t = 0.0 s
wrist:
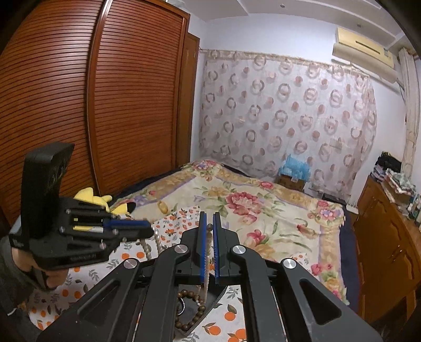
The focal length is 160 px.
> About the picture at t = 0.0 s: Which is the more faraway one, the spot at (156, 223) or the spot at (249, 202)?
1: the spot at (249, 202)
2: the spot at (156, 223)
1: the spot at (249, 202)
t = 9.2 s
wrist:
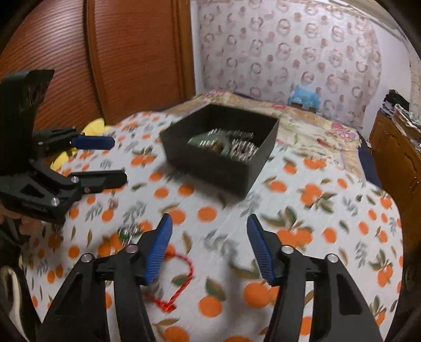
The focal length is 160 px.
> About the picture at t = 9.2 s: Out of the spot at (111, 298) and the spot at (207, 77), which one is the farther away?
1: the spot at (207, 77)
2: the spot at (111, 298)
1: the spot at (207, 77)
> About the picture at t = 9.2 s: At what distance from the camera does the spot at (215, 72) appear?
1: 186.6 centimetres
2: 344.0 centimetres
1: 186.6 centimetres
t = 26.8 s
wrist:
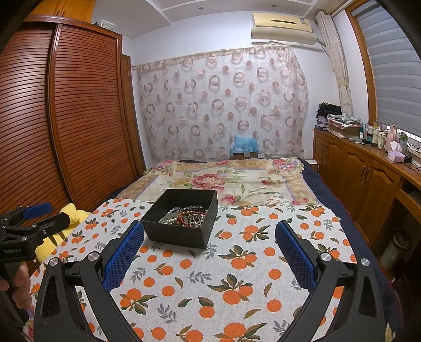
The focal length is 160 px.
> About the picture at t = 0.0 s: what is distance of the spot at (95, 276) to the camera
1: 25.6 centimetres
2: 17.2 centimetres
1: 25.6 centimetres
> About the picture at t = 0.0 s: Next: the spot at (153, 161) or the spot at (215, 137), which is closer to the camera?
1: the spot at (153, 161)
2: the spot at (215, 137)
1: the spot at (153, 161)
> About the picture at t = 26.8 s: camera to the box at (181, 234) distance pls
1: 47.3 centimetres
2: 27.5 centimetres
2: 27.5 centimetres
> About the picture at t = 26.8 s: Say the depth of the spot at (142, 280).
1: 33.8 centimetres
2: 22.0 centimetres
2: 22.0 centimetres
